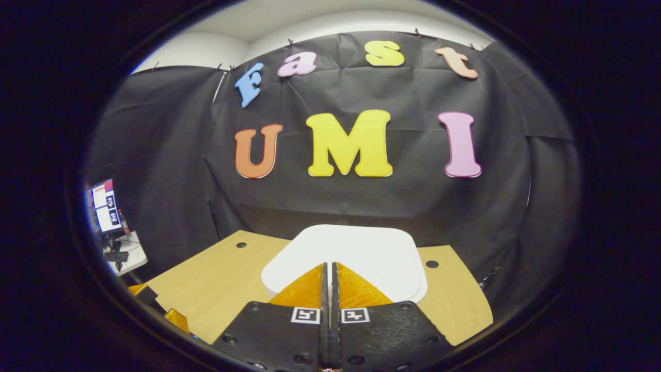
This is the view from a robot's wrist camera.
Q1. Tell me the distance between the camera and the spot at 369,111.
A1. From the lens, the spot at 369,111 is about 59.4 cm away.

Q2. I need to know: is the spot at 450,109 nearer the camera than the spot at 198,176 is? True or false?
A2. true

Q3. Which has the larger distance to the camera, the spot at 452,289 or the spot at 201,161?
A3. Out of the spot at 452,289 and the spot at 201,161, the one further from the camera is the spot at 201,161.

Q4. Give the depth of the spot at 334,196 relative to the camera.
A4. From where the picture was taken, the spot at 334,196 is about 69.9 cm away.

